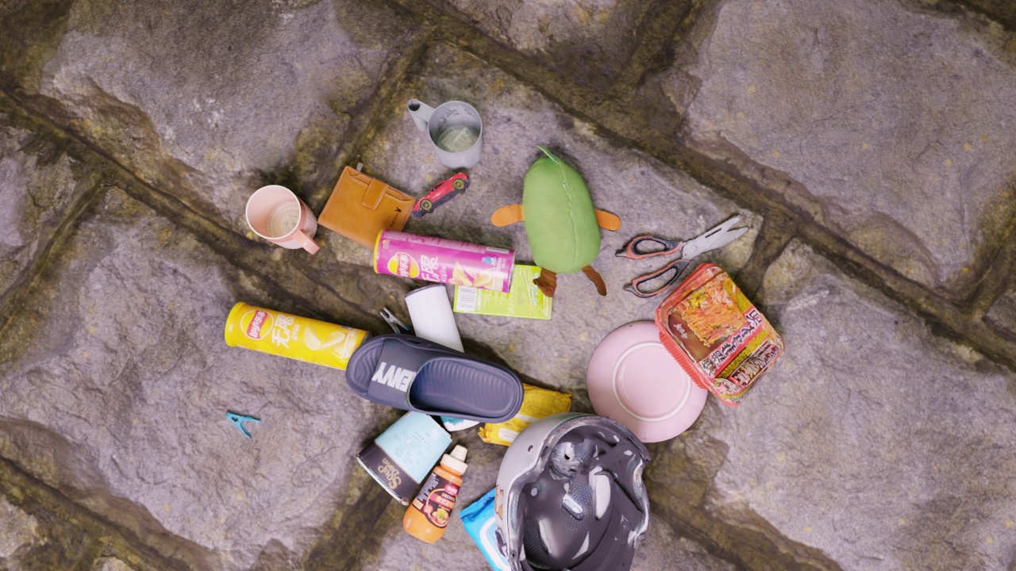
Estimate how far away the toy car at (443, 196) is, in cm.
117.0
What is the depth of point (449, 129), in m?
1.112
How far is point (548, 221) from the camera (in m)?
1.093
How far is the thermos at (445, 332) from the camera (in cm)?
113.2
